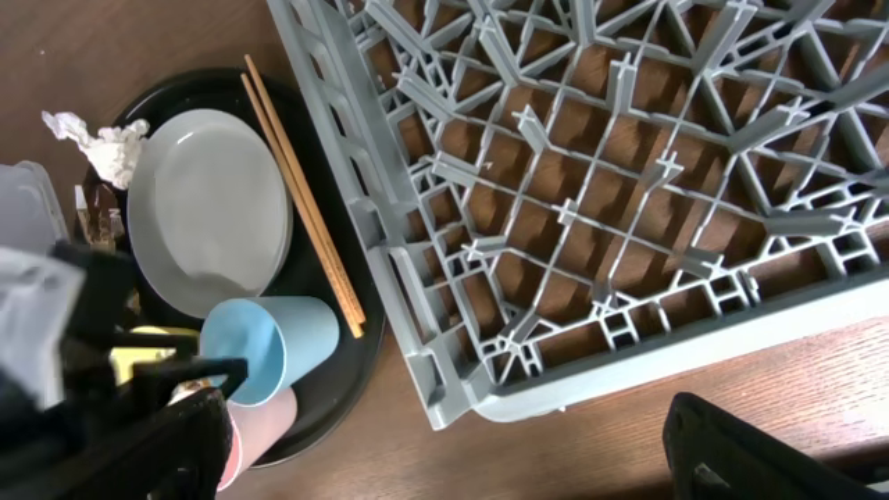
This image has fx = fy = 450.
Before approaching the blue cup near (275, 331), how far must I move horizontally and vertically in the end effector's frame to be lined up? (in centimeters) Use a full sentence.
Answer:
To center the blue cup near (275, 331) on the tool axis, the gripper moves 11.3 cm to the left and 10.7 cm down.
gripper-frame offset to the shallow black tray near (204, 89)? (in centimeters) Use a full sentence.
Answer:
In the end effector's frame, the offset from the fingertips to the shallow black tray near (204, 89) is 21.9 cm to the left, 3.3 cm up and 36.0 cm forward.
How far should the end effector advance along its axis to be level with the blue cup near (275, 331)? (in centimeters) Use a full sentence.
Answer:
Ignoring sideways offset, the blue cup near (275, 331) is ahead of the fingertips along the tool axis by 18.2 cm.
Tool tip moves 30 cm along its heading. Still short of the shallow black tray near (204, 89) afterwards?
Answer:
yes
